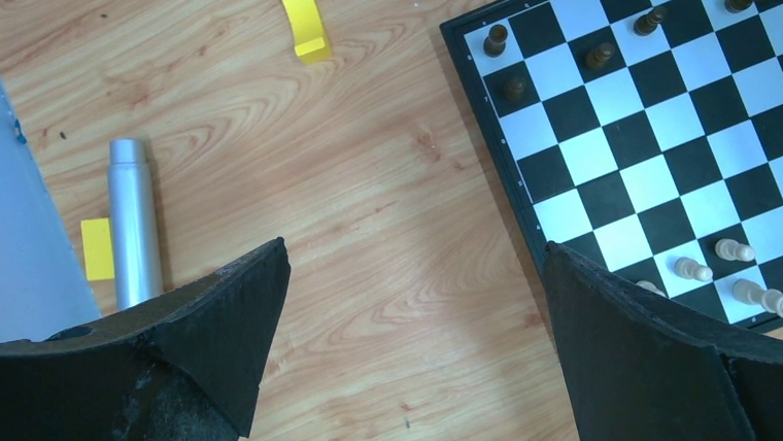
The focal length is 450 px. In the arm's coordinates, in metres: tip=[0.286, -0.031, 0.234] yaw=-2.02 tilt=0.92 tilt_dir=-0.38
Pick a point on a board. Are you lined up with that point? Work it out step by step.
Board: pixel (673, 151)
Going straight down, the gripper lands at: (437, 225)
Offset right in the image ≈ 0.181 m
Offset up in the image ≈ 0.060 m
Image right, in the arm's axes = (cos(yaw), sin(yaw)) = (cos(-2.02), sin(-2.02)) = (-0.434, -0.901)
Image up, in the arm's axes = (-sin(yaw), cos(yaw)) = (0.901, -0.434)
Move = offset right · image right + offset up · image up = 0.181 · (-0.434, -0.901) + 0.060 · (0.901, -0.434) = (-0.024, -0.189) m
Goal = tip + move = (0.286, -0.031) + (-0.024, -0.189) = (0.262, -0.220) m
Length of the move = √((-0.024)² + (-0.189)²) = 0.191 m
Lined up (within 0.02 m)? 0.191 ≥ 0.02, so no
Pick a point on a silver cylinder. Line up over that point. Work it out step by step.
Silver cylinder: pixel (136, 261)
Going straight down, the gripper lands at: (437, 225)
Offset right in the image ≈ -0.240 m
Offset up in the image ≈ -0.032 m
Image right, in the arm's axes = (cos(yaw), sin(yaw)) = (cos(-2.02), sin(-2.02)) = (-0.434, -0.901)
Image up, in the arm's axes = (-sin(yaw), cos(yaw)) = (0.901, -0.434)
Move = offset right · image right + offset up · image up = -0.240 · (-0.434, -0.901) + (-0.032) · (0.901, -0.434) = (0.075, 0.230) m
Goal = tip + move = (0.286, -0.031) + (0.075, 0.230) = (0.361, 0.199) m
Length of the move = √(0.075² + 0.230²) = 0.242 m
Lined up before the move (within 0.02 m)? 0.242 ≥ 0.02, so no
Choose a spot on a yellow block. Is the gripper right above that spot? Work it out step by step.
Yellow block: pixel (94, 227)
Going straight down, the gripper lands at: (437, 225)
Offset right in the image ≈ -0.280 m
Offset up in the image ≈ -0.006 m
Image right, in the arm's axes = (cos(yaw), sin(yaw)) = (cos(-2.02), sin(-2.02)) = (-0.434, -0.901)
Image up, in the arm's axes = (-sin(yaw), cos(yaw)) = (0.901, -0.434)
Move = offset right · image right + offset up · image up = -0.280 · (-0.434, -0.901) + (-0.006) · (0.901, -0.434) = (0.116, 0.255) m
Goal = tip + move = (0.286, -0.031) + (0.116, 0.255) = (0.402, 0.224) m
Length of the move = √(0.116² + 0.255²) = 0.280 m
Lined up (within 0.02 m)? 0.280 ≥ 0.02, so no
